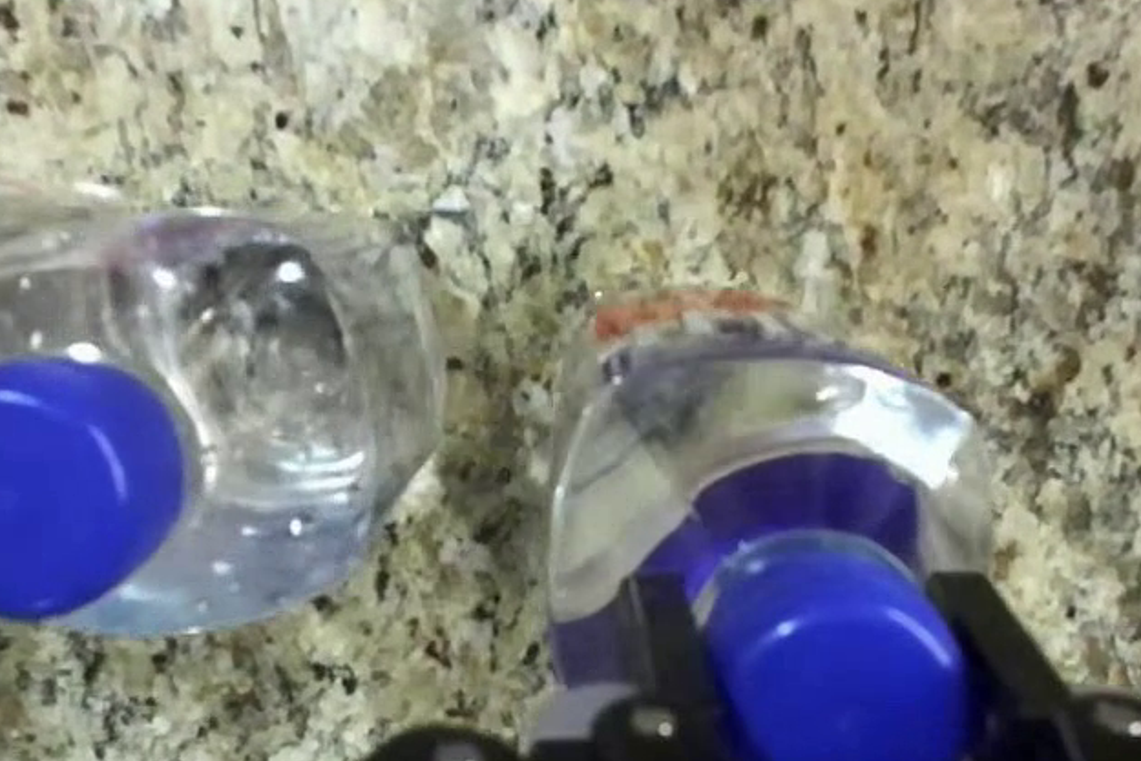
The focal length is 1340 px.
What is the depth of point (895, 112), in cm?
31.5
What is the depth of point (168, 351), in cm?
18.1
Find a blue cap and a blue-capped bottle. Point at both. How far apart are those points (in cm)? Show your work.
Blue cap: at (35, 477), depth ≈ 15.2 cm
Blue-capped bottle: at (167, 440), depth ≈ 16.9 cm
Gap in the image plane ≈ 1.1 cm
Depth gap = 16.9 - 15.2 = 1.7 cm
Straight-line distance = √(gap in the image plane² + depth gap²) = √(1.1² + 1.7²) = 2.0 cm
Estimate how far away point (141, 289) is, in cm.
18.5
